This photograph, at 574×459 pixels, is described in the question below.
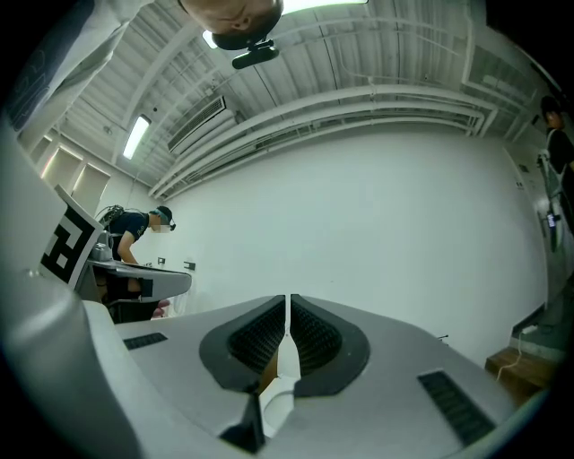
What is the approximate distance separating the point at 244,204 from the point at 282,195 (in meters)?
0.47

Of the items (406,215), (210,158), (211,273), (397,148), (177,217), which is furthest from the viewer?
(177,217)

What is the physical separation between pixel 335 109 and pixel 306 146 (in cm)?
52.2

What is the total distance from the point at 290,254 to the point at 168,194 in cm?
347.0

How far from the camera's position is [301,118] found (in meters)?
1.13

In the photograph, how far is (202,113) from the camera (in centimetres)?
113.5

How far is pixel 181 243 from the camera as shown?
71.18 inches

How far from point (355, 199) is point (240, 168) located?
5.069ft

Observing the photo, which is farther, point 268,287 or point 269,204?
point 269,204

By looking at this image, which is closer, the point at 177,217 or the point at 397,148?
the point at 397,148

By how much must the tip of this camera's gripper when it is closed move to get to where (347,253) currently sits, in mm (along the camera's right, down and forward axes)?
(437, 122, 822)

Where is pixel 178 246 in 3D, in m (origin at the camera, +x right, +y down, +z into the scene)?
(-1.771, 0.275, 1.833)

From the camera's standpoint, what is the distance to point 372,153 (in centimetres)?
109.0

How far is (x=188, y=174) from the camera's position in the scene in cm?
200.0

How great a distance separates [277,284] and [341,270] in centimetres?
50.7

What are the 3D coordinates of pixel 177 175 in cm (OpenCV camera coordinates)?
(-200.3, -97.4, 196.1)

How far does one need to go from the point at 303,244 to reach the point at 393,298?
29.97 inches

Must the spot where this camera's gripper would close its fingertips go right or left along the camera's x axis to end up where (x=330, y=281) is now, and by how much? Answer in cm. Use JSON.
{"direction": "right", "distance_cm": 31.0}

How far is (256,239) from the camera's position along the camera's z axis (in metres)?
1.27

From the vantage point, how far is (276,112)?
1.07m

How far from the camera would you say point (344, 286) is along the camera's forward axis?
2.829ft

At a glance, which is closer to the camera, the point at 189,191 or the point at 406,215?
the point at 406,215

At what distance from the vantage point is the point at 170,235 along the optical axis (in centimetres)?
206.3

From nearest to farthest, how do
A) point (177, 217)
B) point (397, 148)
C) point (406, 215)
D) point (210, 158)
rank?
point (406, 215), point (397, 148), point (210, 158), point (177, 217)

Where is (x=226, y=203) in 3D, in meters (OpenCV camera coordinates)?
(-0.783, -0.320, 1.629)

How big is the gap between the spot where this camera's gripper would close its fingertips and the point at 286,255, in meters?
1.01

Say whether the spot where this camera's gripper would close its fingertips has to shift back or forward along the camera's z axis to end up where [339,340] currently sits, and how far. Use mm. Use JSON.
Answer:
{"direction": "back", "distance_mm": 54}
